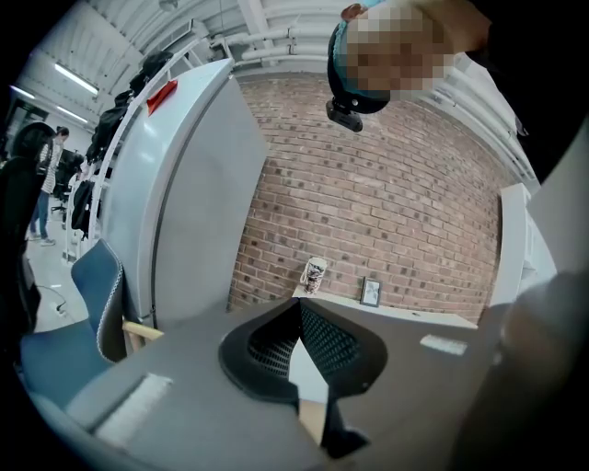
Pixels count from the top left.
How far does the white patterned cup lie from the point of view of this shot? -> Approx. 25.0in
